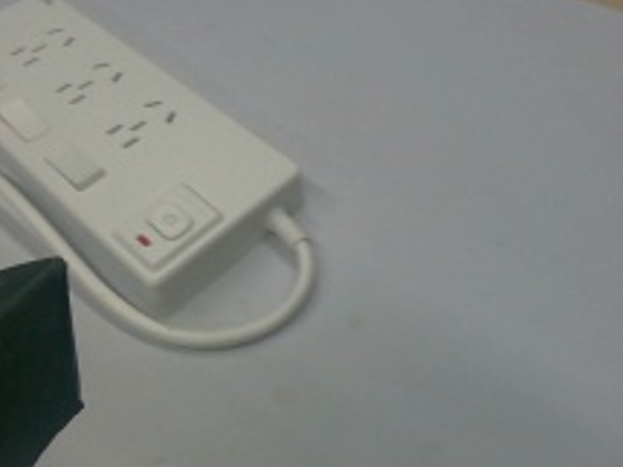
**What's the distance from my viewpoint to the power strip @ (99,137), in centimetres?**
around 29.4 centimetres

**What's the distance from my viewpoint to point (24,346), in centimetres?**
around 7.6 centimetres

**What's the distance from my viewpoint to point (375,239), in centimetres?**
around 28.4 centimetres

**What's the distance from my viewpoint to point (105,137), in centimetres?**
around 29.4 centimetres

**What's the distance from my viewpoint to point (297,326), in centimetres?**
around 25.9 centimetres

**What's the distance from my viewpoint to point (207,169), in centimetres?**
around 28.0 centimetres

